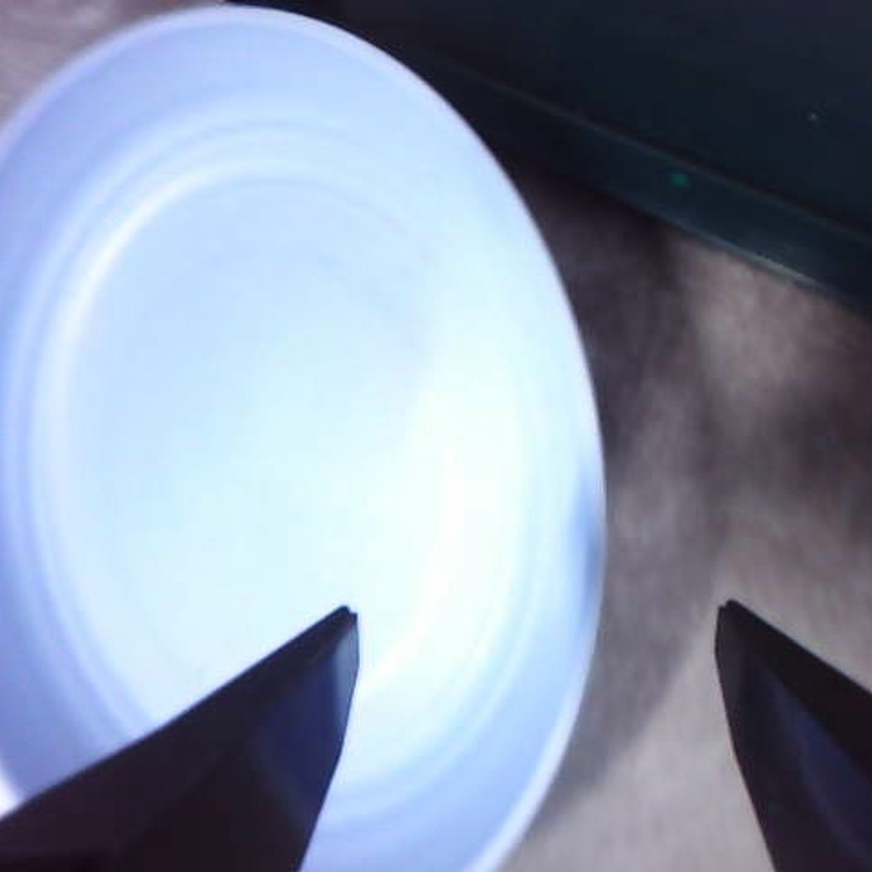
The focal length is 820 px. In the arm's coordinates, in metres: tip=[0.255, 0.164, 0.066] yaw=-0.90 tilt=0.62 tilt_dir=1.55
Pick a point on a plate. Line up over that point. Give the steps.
Plate: at (269, 382)
Going straight down, the gripper lands at: (632, 591)
Gap right in the image ≈ -0.090 m
Gap up in the image ≈ 0.041 m
Image right, in the arm's axes = (cos(yaw), sin(yaw)) = (cos(-0.90), sin(-0.90)) = (0.622, -0.783)
Image up, in the arm's axes = (-sin(yaw), cos(yaw)) = (0.783, 0.622)
Move = gap right × image right + gap up × image up = -0.090 × (0.622, -0.783) + 0.041 × (0.783, 0.622) = (-0.024, 0.096) m
New position = tip + move = (0.255, 0.164) + (-0.024, 0.096) = (0.231, 0.260) m
Length of the move = √((-0.024)² + 0.096²) = 0.099 m
Already lined up (within 0.02 m)? 0.099 ≥ 0.02, so no
